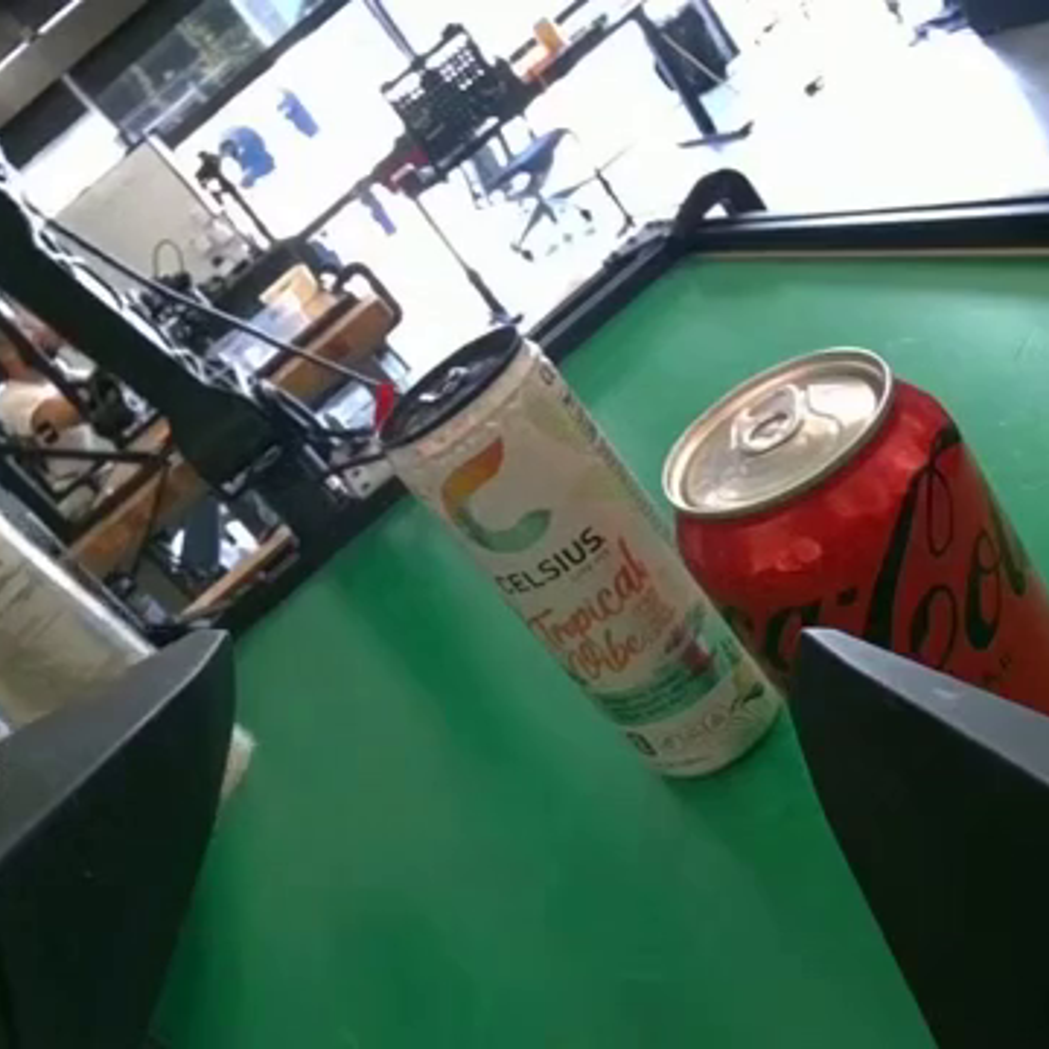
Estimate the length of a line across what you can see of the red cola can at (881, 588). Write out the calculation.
Physical span: about 5.8 cm
Edge pixels: (758, 657), (1006, 520)
Apparent span = sqrt((1006 - 758)^2 + (657 - 520)^2) = 283 px
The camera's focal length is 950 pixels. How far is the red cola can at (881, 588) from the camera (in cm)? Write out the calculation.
Distance = focal length * physical span / apparent span = 950 * 5.8 / 283 = 19.5 cm
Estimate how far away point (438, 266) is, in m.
3.605
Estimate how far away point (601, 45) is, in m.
3.611
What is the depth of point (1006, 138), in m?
2.326
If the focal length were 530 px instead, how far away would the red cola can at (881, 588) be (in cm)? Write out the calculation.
Distance = focal length * physical span / apparent span = 530 * 5.8 / 283 = 10.9 cm
